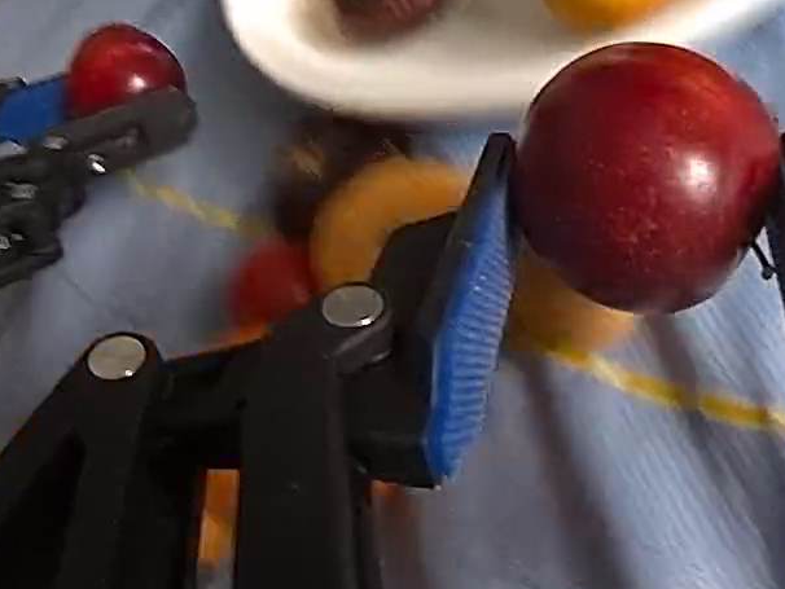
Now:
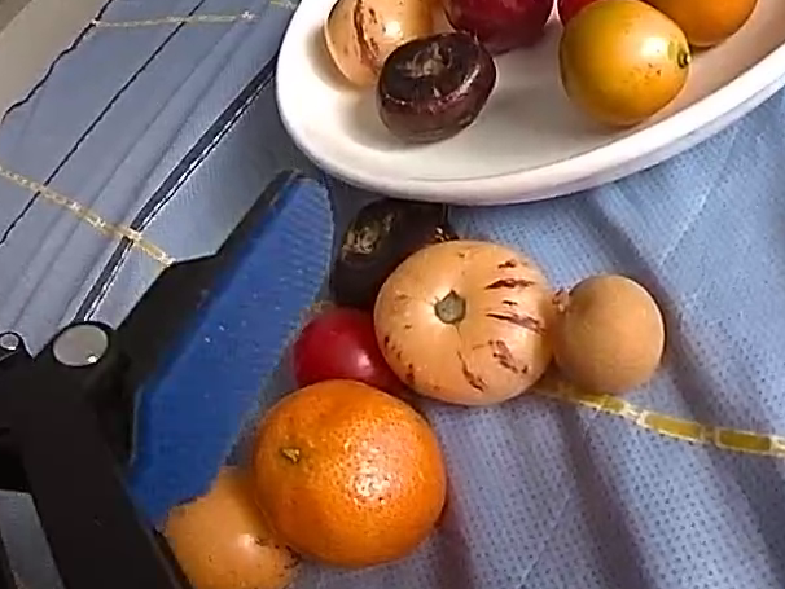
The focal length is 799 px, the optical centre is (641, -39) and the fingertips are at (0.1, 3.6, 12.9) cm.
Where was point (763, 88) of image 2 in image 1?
out of view
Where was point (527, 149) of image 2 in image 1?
[494, 56]
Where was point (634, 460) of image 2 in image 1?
[609, 427]
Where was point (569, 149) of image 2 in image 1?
[539, 56]
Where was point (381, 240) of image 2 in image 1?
[331, 160]
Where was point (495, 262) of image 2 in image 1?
[451, 186]
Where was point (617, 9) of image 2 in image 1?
out of view
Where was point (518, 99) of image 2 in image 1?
out of view
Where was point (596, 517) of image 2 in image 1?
[565, 492]
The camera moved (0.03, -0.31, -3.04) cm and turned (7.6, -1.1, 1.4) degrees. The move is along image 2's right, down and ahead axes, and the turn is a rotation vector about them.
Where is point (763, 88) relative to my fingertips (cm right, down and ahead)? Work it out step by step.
Same point in image 1: out of view, so can't triangulate
Depth ~ 20.0 cm
Right of the camera = (x - centre x) * depth / focal length = (763 - 641) * 20.0 / 799 = 3.1 cm
Down from the camera = (y - centre y) * depth / focal length = (88 - (-39)) * 20.0 / 799 = 3.2 cm
From the fingertips = (right, down, depth) - fingertips = (3.1, 3.2, 20.0) - (0.1, 3.6, 12.9) = (3.0, -0.4, 7.1) cm
Between the fingers? no
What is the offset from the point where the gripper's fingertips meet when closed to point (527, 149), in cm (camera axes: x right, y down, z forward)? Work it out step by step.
Same point in image 1: (494, 56)
Lens distortion: too large to triangulate
Depth ~ 24.7 cm
Right of the camera ~ -3.6 cm
Down from the camera ~ 6.0 cm
From the fingertips = (right, down, depth) - fingertips = (-3.6, 6.0, 24.7) - (0.1, 3.6, 12.9) = (-3.7, 2.4, 11.8) cm
Between the fingers? no
